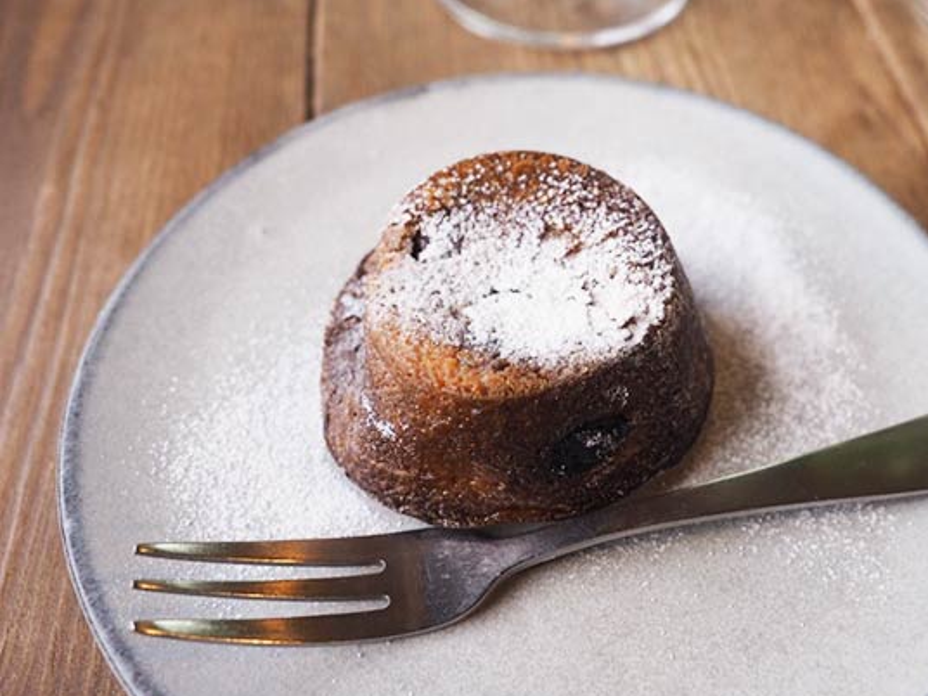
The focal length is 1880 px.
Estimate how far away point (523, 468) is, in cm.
32.6
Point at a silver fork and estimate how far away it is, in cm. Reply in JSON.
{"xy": [501, 554], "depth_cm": 32.1}
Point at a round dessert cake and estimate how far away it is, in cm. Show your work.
Location: (513, 347)
Opposite edges: (336, 457), (672, 250)
Span in the image = √((672 - 336)² + (457 - 250)²) = 395 px
Actual span ≈ 6.9 cm
Distance from the camera = focal length × actual span / span in the image = 1880 × 6.9 / 395 = 32.8 cm
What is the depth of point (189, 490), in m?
0.325
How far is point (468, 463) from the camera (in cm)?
32.6
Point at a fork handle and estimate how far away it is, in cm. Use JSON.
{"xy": [840, 473], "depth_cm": 33.6}
